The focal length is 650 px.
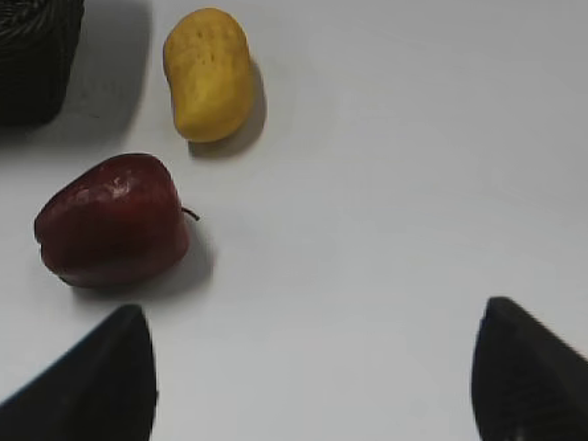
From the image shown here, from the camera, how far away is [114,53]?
1.664ft

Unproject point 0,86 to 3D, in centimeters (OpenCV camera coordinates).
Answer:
(-18.0, -8.2, 41.1)

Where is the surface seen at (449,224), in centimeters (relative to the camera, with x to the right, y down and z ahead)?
(9.9, 0.3, 40.8)

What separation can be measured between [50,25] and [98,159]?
91mm

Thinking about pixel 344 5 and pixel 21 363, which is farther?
pixel 344 5

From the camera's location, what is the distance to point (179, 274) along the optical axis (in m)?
0.388

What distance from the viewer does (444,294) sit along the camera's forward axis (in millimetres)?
378

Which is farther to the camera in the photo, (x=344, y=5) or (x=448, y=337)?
(x=344, y=5)

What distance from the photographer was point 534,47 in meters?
0.511

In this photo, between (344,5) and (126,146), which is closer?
(126,146)

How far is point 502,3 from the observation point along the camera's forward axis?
54.5cm

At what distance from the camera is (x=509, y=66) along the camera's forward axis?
497mm

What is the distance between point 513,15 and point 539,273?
10.00 inches

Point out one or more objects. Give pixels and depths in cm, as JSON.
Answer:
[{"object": "red apple", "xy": [113, 223], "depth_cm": 33.8}]

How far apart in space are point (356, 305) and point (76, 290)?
0.531 ft

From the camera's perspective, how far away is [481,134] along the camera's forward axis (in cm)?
45.5

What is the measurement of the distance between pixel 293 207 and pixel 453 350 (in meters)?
0.134

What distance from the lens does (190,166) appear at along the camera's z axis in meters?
0.439
